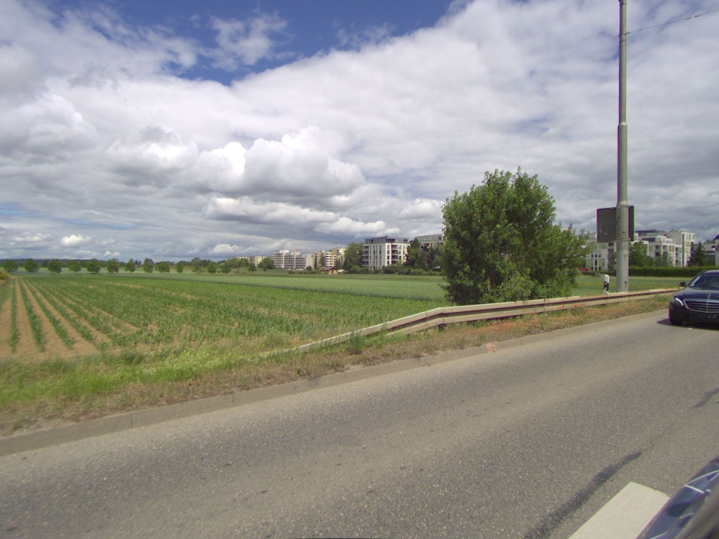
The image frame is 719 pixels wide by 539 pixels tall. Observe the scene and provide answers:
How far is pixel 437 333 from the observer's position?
8189mm

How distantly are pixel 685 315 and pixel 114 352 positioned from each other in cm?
1589

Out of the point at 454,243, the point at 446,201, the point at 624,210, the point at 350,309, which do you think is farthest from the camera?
the point at 350,309

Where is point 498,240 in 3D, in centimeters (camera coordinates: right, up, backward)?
(321, 66, -1048)

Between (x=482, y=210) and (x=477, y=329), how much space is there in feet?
9.51

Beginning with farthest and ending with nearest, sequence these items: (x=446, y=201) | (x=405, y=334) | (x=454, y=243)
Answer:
(x=446, y=201)
(x=454, y=243)
(x=405, y=334)

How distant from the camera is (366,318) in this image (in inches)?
886

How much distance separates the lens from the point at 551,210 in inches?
432

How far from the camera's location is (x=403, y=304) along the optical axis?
29.7 meters

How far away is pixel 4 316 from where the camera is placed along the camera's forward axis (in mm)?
23791

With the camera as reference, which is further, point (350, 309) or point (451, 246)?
point (350, 309)

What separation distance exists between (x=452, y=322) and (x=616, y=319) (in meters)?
5.65

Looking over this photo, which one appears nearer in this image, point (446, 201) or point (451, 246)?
point (451, 246)

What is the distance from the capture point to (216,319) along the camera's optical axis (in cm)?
2234

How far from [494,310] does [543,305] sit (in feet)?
6.96

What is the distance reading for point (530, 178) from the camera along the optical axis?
10578mm

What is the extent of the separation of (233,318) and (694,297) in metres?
17.1

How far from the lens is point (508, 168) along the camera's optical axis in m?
10.2

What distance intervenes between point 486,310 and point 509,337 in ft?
4.05

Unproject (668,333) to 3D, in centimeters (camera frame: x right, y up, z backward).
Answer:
(694, -139, -1037)

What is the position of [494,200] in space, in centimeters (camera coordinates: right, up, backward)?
(301, 150, -1014)

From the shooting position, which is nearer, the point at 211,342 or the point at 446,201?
the point at 446,201

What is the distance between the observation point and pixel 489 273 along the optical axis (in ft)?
34.6
